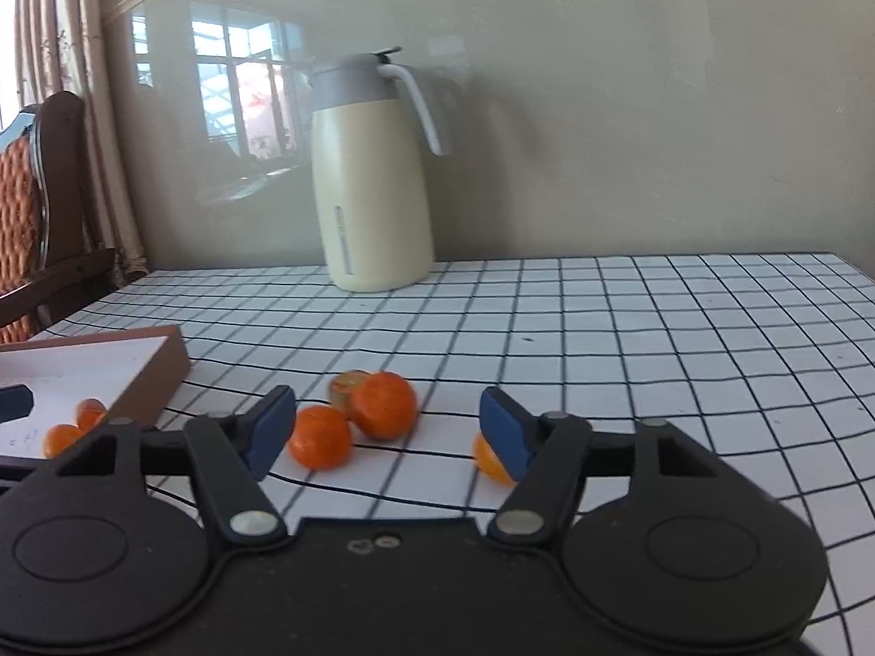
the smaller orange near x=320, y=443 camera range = 243 mm
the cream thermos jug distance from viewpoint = 477 mm
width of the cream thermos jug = 124 mm
